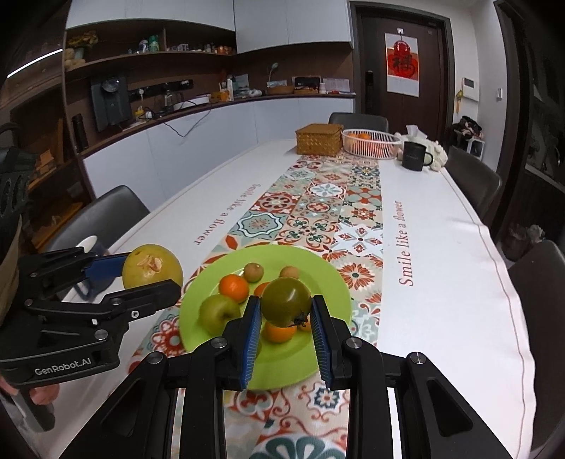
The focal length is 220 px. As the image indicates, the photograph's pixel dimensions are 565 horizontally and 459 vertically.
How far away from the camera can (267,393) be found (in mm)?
188

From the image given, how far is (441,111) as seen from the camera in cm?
142.9

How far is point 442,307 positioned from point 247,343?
0.965 ft

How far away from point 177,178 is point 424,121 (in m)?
2.23

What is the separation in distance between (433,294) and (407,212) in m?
0.23

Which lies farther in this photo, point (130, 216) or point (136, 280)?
point (130, 216)

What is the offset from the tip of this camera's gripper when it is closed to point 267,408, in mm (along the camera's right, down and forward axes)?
(-20, 131, 44)

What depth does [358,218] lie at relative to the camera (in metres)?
0.43

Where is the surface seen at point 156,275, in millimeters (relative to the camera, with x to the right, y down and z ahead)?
(-85, 22, 125)

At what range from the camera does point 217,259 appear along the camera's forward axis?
0.36 meters

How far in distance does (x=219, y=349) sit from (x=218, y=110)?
162.3 cm

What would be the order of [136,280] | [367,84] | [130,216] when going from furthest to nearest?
1. [367,84]
2. [130,216]
3. [136,280]

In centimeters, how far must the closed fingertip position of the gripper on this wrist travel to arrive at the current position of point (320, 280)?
16.4

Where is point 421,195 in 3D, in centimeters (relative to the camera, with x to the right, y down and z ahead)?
(36.8, -12.9, 50.1)

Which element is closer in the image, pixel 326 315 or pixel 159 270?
pixel 326 315

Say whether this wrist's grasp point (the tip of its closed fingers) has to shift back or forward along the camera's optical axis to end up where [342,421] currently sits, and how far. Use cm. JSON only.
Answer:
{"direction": "forward", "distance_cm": 2.6}

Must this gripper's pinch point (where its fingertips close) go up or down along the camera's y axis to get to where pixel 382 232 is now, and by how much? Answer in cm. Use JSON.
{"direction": "up", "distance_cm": 5.7}

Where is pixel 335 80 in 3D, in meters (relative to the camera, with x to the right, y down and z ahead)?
(0.445, -1.460, 1.524)

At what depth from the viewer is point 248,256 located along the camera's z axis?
0.33 metres

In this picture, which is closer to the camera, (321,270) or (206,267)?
(321,270)

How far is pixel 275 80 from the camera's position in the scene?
5.584 feet

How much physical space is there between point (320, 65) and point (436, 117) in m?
1.24

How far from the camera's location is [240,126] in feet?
5.16

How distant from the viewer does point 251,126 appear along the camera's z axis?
172.3 centimetres

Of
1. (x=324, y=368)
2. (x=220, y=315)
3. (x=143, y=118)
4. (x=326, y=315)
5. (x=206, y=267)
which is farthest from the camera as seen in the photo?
(x=143, y=118)

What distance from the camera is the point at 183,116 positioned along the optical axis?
1034mm

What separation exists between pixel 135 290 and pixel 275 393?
17.2 centimetres
